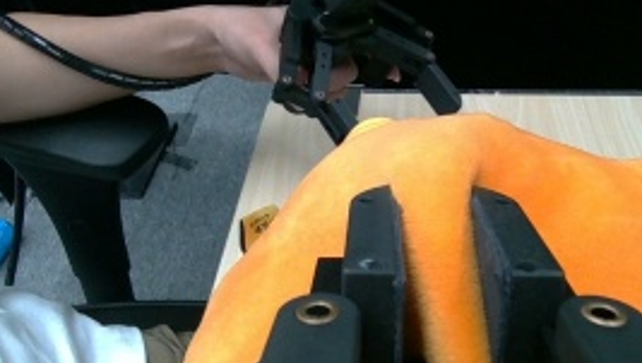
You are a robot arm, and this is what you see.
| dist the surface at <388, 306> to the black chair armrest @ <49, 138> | 450 millimeters. |
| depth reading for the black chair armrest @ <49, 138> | 456 millimeters. |
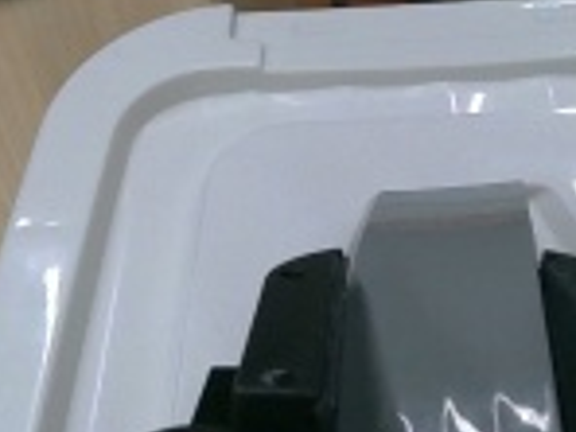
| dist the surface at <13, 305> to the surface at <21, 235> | 18 millimeters. |
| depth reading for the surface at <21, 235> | 152 millimeters. |
